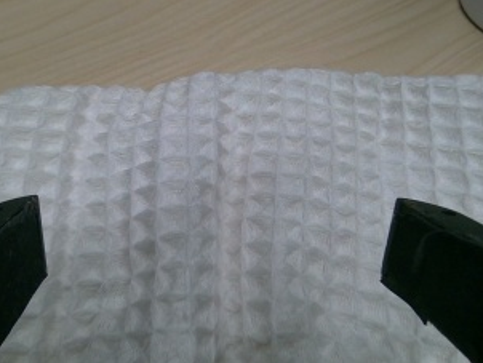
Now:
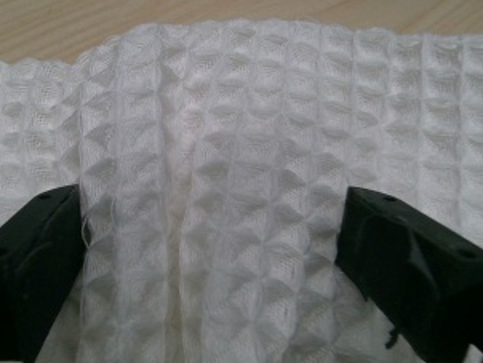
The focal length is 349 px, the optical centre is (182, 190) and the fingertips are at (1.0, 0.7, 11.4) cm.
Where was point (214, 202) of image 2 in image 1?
[266, 198]
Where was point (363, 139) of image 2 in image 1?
[366, 151]
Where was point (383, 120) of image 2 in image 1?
[378, 137]
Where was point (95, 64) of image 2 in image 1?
[169, 94]
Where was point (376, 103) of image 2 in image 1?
[372, 125]
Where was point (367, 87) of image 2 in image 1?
[365, 114]
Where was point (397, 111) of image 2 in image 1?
[387, 130]
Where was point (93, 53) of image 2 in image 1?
[167, 86]
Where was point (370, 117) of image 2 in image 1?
[369, 135]
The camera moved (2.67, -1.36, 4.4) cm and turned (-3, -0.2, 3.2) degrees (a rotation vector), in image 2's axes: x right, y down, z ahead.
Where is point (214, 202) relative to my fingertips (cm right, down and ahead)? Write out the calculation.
In image 1: (266, 198)
Lens distortion: small
Corrected for the turn = (266, 198) rotated by (3, 0.2, -3.2) degrees = (267, 175)
Shift in x = 267 - 214 = 53 px
Pixels from centre = 267 - 182 = 85 px
Depth = (focal length · move right - pixels from centre · move ahead) / shift = (349 · 2.67 - 85 · 4.4) / 53 = (931.83 - 374) / 53 = 557.83 / 53 = 10.5 cm
Right of the camera = (x - centre x) · depth / focal length = (214 - 182) · 10.5 / 349 = 1.0 cm
Down from the camera = (y - centre y) · depth / focal length = (202 - 190) · 10.5 / 349 = 0.4 cm
From the fingertips = (right, down, depth) - fingertips = (1.0, 0.4, 10.5) - (1.0, 0.7, 11.4) = (0.0, -0.3, -0.9) cm
If I closed now, would that point be between the fingertips? yes
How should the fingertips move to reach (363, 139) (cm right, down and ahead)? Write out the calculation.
In image 1: (366, 151)
Lens distortion: small
Corrected for the turn = (366, 151) rotated by (3, 0.2, -3.2) degrees = (366, 122)
Shift in y = 122 - 139 = -17 px
Pixels from centre = 122 - 190 = -68 px
Depth = (focal length · move down - pixels from centre · move ahead) / shift = (349 · (-1.36) - (-68) · 4.4) / (-17) = (-474.64 - (-299.2)) / (-17) = -175.44 / (-17) = 10.3 cm
Right of the camera = (x - centre x) · depth / focal length = (363 - 182) · 10.3 / 349 = 5.3 cm
Down from the camera = (y - centre y) · depth / focal length = (139 - 190) · 10.3 / 349 = -1.5 cm
From the fingertips = (right, down, depth) - fingertips = (5.3, -1.5, 10.3) - (1.0, 0.7, 11.4) = (4.3, -2.2, -1.1) cm
If I closed now, would that point be between the fingertips? no
